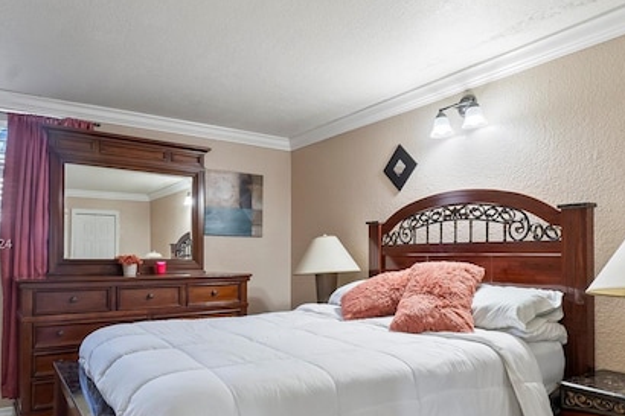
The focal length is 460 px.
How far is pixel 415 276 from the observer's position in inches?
106

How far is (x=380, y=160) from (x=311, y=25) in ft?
4.97

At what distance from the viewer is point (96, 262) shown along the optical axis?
360 cm

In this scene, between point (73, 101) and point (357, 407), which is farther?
point (73, 101)

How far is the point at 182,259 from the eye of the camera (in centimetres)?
404

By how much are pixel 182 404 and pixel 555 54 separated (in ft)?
8.61

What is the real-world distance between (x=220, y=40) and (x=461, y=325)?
6.56 ft

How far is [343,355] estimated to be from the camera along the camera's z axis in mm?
1766

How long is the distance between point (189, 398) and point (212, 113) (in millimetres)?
3080

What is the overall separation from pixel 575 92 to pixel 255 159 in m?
2.91

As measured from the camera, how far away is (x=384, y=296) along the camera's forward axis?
110 inches

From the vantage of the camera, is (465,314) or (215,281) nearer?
(465,314)

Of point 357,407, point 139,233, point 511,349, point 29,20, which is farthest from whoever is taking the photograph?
point 139,233

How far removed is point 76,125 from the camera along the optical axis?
3.66 m

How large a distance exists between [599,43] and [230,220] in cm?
316

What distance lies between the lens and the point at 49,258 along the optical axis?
11.3 ft

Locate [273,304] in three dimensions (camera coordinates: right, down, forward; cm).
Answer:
(-40, 99, 462)

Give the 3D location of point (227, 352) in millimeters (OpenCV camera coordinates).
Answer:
(-332, 569, 1749)

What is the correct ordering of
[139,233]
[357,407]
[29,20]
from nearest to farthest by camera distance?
[357,407], [29,20], [139,233]

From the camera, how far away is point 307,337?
215 cm

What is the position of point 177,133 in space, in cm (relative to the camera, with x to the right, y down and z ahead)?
(-123, -67, 423)

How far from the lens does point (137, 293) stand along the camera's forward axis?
132 inches
